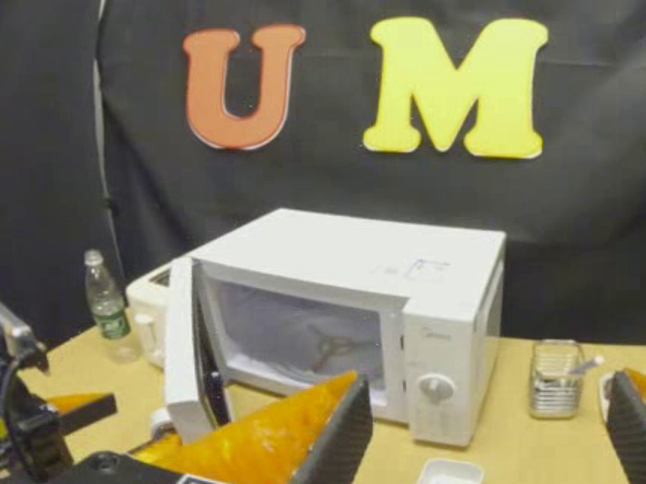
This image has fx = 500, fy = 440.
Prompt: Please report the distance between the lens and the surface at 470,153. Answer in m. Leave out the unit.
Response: 0.889

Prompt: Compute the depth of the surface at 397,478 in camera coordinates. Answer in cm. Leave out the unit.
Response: 54.2

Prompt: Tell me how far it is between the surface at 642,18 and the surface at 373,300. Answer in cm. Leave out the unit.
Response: 75.3

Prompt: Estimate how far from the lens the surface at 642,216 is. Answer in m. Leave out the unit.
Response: 0.756

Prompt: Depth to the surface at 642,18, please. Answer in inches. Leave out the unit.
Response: 25.8

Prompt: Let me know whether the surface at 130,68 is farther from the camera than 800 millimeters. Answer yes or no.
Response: Yes.

